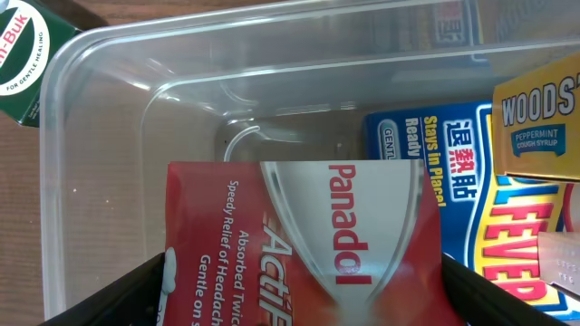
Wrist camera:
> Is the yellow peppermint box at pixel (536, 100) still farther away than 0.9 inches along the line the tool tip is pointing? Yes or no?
yes
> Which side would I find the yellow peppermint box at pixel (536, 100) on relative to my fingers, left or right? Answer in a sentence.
That's right.
